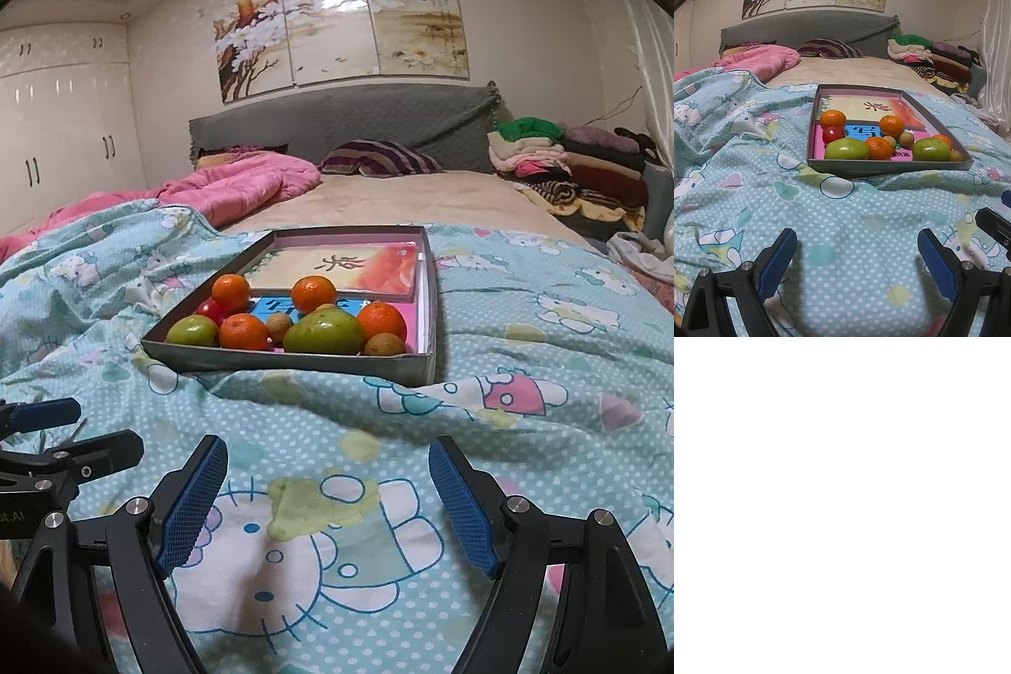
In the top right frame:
Can you estimate how far the teal dotted cartoon-cat quilt located at (736, 184) is from the shallow grey cardboard box lid located at (888, 166)? I need it in meters. Format: JSON
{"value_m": 0.175}
Estimate how far from the lens the shallow grey cardboard box lid located at (888, 166) is. I need it in meters. Format: JSON
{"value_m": 0.174}
What's the distance between the small red tomato located at (832, 135) and pixel (870, 282)? I need it in meters. Format: JSON
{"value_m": 0.175}
The orange tangerine located at (878, 148) to pixel (824, 223), how far? I need it in meters. Format: JSON
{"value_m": 0.104}
